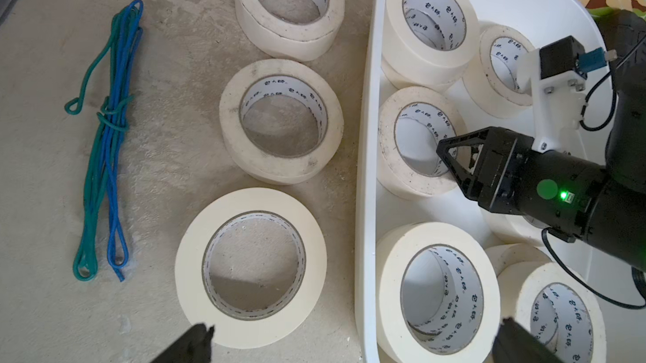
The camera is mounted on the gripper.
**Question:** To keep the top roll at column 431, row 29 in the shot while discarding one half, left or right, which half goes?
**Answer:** Left

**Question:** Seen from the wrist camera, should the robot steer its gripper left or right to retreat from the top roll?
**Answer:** Left

